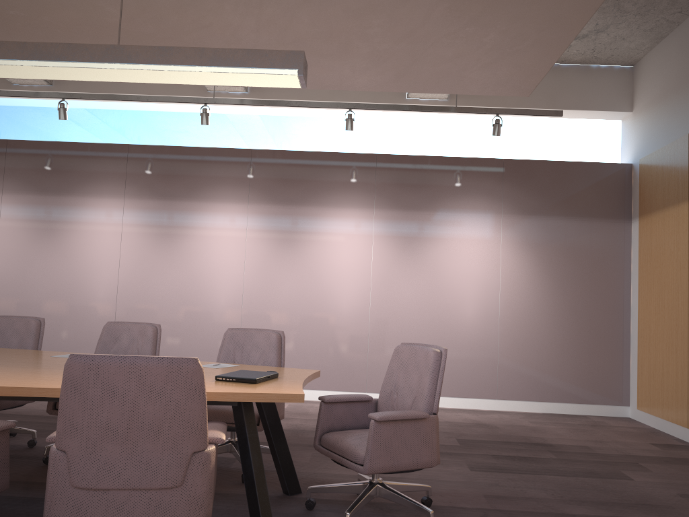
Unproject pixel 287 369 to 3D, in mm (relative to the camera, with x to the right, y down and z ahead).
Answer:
(-353, 686, 3699)

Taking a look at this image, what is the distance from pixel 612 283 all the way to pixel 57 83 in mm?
7326

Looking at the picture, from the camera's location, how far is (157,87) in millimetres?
7537

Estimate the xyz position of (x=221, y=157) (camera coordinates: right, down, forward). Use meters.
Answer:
(-1.53, -1.26, 7.43)

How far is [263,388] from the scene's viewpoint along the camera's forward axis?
2.85 meters

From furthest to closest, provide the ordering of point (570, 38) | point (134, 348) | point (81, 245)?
point (81, 245) > point (134, 348) > point (570, 38)

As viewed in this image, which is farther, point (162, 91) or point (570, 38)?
point (162, 91)

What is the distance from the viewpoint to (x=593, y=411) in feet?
23.1

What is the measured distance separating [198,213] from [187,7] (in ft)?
12.0

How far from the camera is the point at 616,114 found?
744cm

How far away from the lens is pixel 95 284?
7.36 metres

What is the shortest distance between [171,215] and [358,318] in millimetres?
2647

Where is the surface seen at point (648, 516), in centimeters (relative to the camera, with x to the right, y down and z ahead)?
(181, 153, 354)

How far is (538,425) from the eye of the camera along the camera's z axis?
246 inches

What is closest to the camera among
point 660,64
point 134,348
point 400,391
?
point 400,391

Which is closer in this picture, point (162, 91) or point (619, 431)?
point (619, 431)

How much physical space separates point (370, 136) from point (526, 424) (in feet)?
13.0

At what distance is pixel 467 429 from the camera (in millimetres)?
5853

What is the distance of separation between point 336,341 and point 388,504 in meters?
3.72

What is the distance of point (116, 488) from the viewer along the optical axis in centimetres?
211

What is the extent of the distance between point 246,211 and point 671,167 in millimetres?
4798

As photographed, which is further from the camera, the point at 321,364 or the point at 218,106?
the point at 218,106

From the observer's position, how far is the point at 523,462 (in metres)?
4.67
